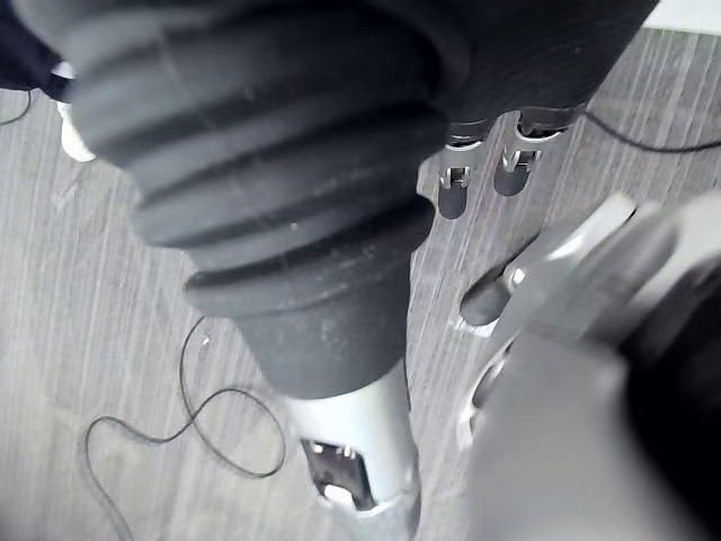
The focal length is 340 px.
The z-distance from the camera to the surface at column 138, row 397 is 32.6 in.
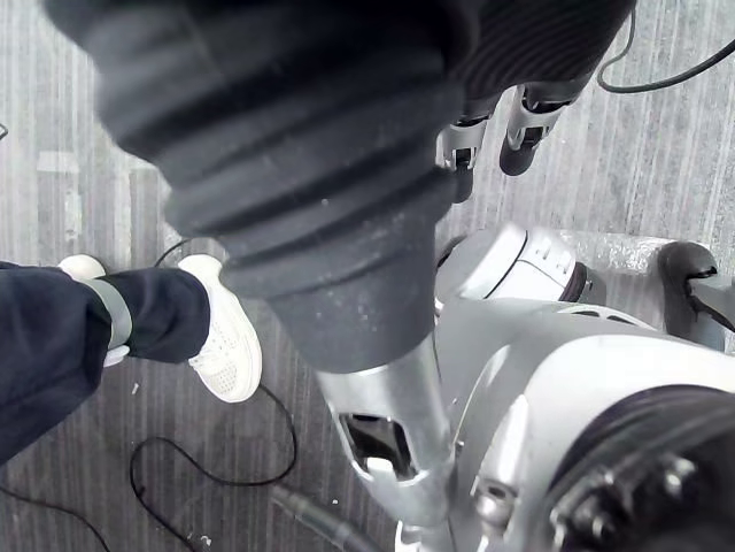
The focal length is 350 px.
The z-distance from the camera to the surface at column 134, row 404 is 27.7 in.
